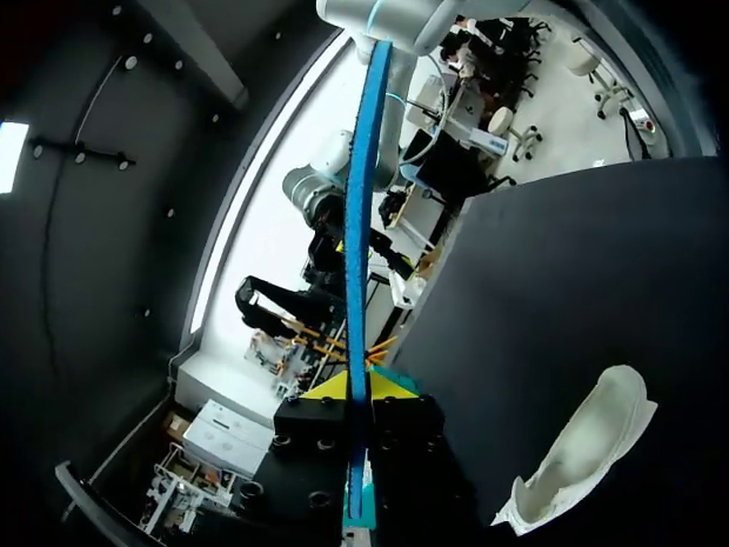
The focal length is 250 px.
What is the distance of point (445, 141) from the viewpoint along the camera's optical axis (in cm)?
170.9

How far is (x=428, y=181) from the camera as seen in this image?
1.829 metres

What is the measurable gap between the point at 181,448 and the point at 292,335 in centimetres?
203.1

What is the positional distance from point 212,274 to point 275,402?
200.8 centimetres

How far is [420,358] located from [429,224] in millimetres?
2537

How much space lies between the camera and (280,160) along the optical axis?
288.2 cm

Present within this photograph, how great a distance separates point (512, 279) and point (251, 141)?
10.160 feet

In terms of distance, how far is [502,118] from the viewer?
163.2cm

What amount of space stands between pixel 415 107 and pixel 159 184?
3377mm

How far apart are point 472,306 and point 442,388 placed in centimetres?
22.3

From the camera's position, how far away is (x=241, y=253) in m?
3.029

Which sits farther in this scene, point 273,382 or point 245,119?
point 273,382

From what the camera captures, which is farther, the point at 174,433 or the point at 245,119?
the point at 245,119

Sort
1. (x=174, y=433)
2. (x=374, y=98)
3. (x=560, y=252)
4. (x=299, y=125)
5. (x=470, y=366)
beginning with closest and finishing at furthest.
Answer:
(x=374, y=98)
(x=560, y=252)
(x=470, y=366)
(x=174, y=433)
(x=299, y=125)

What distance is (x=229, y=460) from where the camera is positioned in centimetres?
185.0

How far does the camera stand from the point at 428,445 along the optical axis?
0.064 m

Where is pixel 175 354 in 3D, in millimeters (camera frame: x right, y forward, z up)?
(-2770, 2730, -1182)

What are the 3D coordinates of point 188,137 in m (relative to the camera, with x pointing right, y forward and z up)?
(-2.011, 2.002, 1.588)

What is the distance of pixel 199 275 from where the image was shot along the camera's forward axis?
2.638m

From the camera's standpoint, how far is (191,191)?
8.179 feet

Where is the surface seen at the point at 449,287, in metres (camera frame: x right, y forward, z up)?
(0.275, 0.769, -0.045)

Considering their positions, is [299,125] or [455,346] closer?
[455,346]

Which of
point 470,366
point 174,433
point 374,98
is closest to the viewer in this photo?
point 374,98
